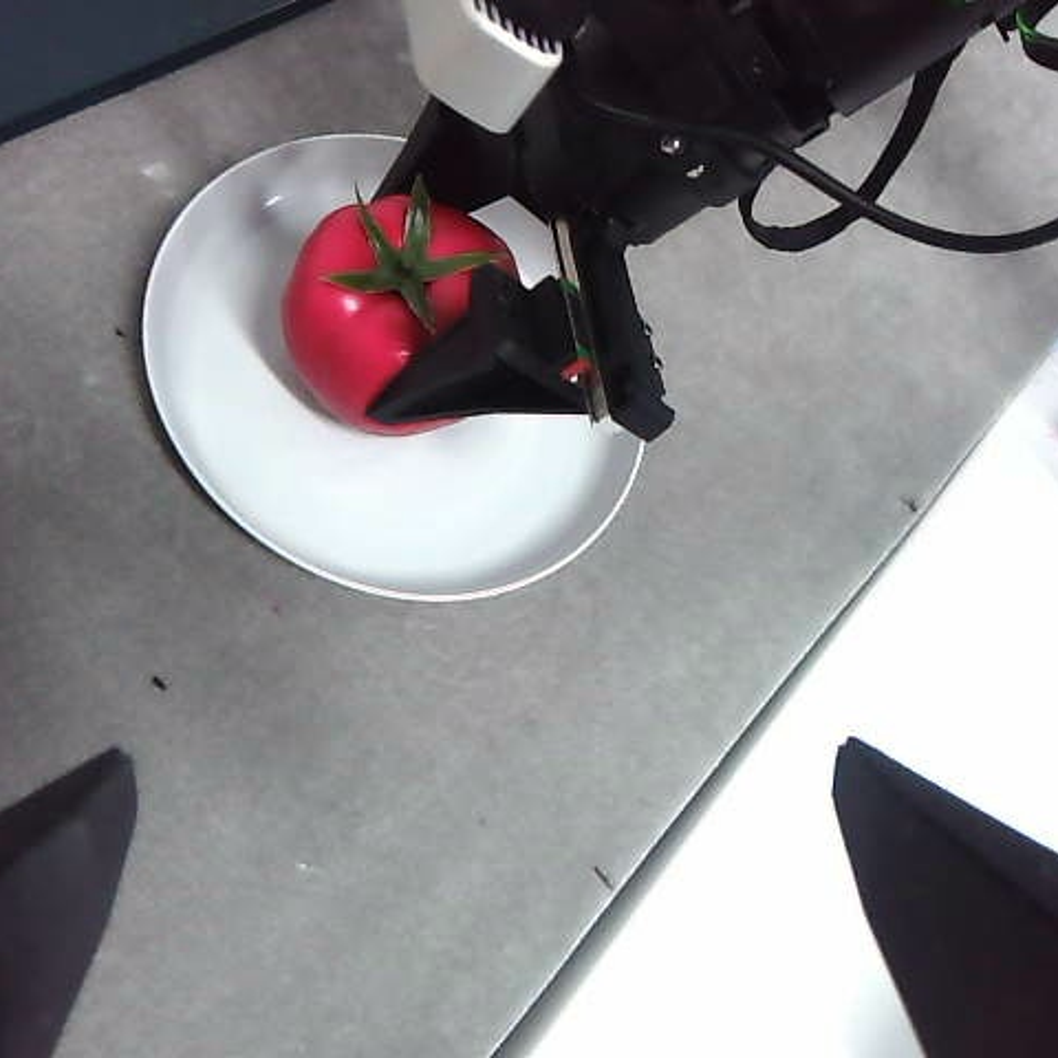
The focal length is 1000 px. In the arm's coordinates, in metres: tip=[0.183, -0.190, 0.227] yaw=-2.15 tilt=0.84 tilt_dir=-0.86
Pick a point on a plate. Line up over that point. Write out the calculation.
Plate: pixel (386, 519)
Where the gripper would land: (298, 912)
Offset right in the picture ≈ 0.020 m
Offset up in the picture ≈ 0.129 m
Picture right, in the arm's axes = (cos(yaw), sin(yaw)) = (cos(-2.15), sin(-2.15)) = (-0.547, -0.837)
Picture up, in the arm's axes = (-sin(yaw), cos(yaw)) = (0.837, -0.547)
Move = offset right × picture right + offset up × picture up = 0.020 × (-0.547, -0.837) + 0.129 × (0.837, -0.547) = (0.097, -0.087) m
Goal = tip + move = (0.183, -0.190) + (0.097, -0.087) = (0.280, -0.277) m
Length of the move = √(0.097² + (-0.087)²) = 0.130 m
Lined up to begin with (within 0.02 m)? 0.130 ≥ 0.02, so no
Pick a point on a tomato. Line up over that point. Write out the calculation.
Tomato: pixel (351, 331)
Where the gripper would land: (298, 912)
Offset right in the picture ≈ -0.004 m
Offset up in the picture ≈ 0.161 m
Picture right, in the arm's axes = (cos(yaw), sin(yaw)) = (cos(-2.15), sin(-2.15)) = (-0.547, -0.837)
Picture up, in the arm's axes = (-sin(yaw), cos(yaw)) = (0.837, -0.547)
Move = offset right × picture right + offset up × picture up = -0.004 × (-0.547, -0.837) + 0.161 × (0.837, -0.547) = (0.137, -0.085) m
Goal = tip + move = (0.183, -0.190) + (0.137, -0.085) = (0.320, -0.275) m
Length of the move = √(0.137² + (-0.085)²) = 0.161 m
Lined up to begin with (within 0.02 m)? 0.161 ≥ 0.02, so no
